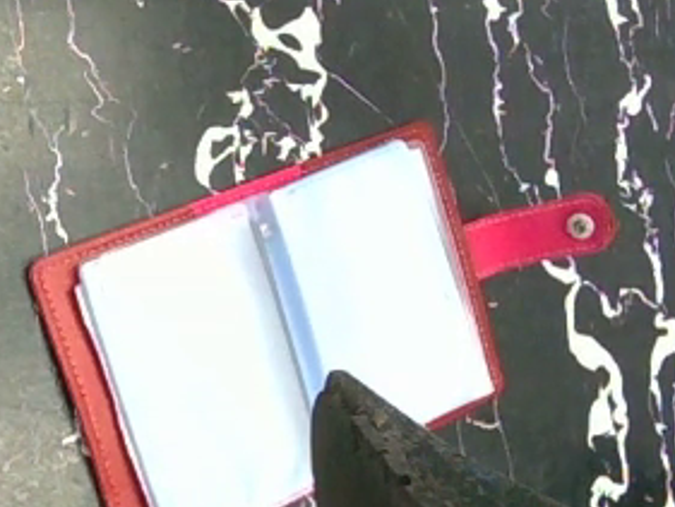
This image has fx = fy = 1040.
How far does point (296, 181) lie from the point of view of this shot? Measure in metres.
Around 0.345 m.
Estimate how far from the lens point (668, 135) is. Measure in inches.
The camera is 18.3 in from point (668, 135).
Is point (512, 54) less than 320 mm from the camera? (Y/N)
N
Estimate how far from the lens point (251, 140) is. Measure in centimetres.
About 34.4 cm from the camera.
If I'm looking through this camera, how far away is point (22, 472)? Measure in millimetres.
The depth is 293 mm.
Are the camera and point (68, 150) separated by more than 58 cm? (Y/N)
N
